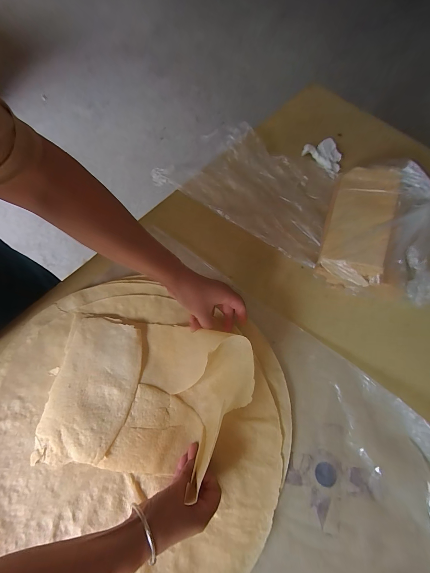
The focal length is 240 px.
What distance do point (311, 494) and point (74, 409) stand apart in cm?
42.5

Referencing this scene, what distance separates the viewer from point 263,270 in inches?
22.03

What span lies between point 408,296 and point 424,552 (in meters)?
0.414

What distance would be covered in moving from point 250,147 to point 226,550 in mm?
834

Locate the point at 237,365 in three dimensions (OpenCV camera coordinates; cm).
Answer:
(3.6, 12.8, 38.9)

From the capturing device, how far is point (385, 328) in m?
0.498

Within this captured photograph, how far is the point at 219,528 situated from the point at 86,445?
0.824 feet

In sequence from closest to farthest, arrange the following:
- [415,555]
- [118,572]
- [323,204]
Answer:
1. [118,572]
2. [415,555]
3. [323,204]

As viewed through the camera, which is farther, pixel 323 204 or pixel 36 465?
pixel 323 204

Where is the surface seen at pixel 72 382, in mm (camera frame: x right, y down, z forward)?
(-254, 172, 420)

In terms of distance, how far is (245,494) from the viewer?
38.2 centimetres

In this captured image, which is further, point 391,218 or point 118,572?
point 391,218

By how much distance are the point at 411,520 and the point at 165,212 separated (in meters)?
0.728

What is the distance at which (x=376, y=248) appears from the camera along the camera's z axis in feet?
1.488

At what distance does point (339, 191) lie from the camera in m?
0.530

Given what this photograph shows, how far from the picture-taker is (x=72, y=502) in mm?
371

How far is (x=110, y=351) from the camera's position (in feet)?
1.456

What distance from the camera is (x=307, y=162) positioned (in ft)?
2.133

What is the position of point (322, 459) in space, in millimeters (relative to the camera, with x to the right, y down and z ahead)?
(184, 297, 410)

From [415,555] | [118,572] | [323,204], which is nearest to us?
[118,572]

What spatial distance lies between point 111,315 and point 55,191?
262mm

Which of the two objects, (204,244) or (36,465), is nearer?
(36,465)

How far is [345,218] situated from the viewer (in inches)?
19.22
